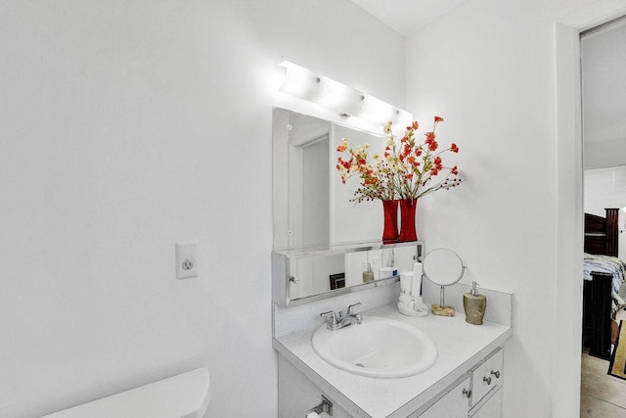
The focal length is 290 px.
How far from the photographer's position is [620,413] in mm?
1204

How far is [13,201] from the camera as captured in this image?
2.46 feet

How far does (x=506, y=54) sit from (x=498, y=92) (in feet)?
0.57

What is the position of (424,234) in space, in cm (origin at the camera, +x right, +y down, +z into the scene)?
(65, 15, 168)

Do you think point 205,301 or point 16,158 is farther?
point 205,301

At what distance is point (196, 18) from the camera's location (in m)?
1.03

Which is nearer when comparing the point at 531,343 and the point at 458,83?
the point at 531,343

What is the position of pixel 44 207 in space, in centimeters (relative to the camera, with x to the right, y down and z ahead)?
(-74, -1, 79)

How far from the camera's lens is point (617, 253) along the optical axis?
1217mm

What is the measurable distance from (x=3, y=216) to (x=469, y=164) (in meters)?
1.79

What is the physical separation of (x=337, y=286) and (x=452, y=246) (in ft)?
2.27

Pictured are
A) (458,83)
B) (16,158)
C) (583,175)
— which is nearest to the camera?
(16,158)

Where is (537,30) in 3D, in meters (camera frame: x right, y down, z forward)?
(0.99, -0.79, 1.27)

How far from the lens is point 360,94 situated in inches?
56.5

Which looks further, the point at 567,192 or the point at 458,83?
the point at 458,83

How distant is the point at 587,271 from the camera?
51.8 inches

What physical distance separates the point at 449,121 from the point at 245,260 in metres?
1.29

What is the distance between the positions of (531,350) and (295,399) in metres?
1.06

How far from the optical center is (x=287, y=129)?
1245 millimetres

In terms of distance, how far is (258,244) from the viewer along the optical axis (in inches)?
46.1

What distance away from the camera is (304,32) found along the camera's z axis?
132 centimetres

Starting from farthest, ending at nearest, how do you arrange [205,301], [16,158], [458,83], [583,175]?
1. [458,83]
2. [583,175]
3. [205,301]
4. [16,158]

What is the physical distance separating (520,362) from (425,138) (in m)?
1.20
